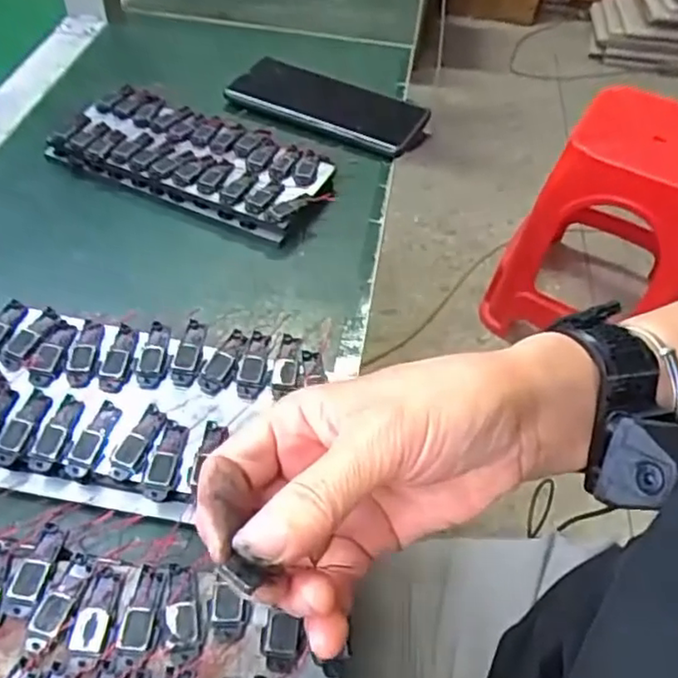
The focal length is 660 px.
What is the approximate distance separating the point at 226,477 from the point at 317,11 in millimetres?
725

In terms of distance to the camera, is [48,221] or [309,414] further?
[48,221]

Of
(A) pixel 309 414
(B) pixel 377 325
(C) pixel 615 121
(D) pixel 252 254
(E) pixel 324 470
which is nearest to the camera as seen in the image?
(E) pixel 324 470

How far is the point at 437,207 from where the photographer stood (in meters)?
1.615

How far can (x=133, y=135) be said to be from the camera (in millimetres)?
491

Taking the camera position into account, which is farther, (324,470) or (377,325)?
(377,325)

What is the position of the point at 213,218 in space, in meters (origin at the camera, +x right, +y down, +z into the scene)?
(-0.087, -0.083, 0.455)

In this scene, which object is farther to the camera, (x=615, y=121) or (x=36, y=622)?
(x=615, y=121)

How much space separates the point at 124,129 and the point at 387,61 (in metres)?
0.402

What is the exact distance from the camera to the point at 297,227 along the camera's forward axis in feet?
1.497

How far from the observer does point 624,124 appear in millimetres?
1115

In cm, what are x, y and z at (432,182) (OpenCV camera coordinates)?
(23.4, -39.2, 165.2)

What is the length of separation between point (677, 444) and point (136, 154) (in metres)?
0.396

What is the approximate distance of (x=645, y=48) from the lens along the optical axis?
2.014 m

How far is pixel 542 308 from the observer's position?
1260 mm

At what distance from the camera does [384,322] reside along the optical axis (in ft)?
4.529

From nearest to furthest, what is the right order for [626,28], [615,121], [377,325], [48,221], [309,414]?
1. [309,414]
2. [48,221]
3. [615,121]
4. [377,325]
5. [626,28]

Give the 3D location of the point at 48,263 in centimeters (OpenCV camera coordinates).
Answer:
(-22.0, -5.7, 49.9)

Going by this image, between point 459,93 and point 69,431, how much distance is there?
1.790m

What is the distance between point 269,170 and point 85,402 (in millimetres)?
219

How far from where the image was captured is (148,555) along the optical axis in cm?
29.2

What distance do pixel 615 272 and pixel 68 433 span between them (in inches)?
53.48

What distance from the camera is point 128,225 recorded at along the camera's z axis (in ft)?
1.563
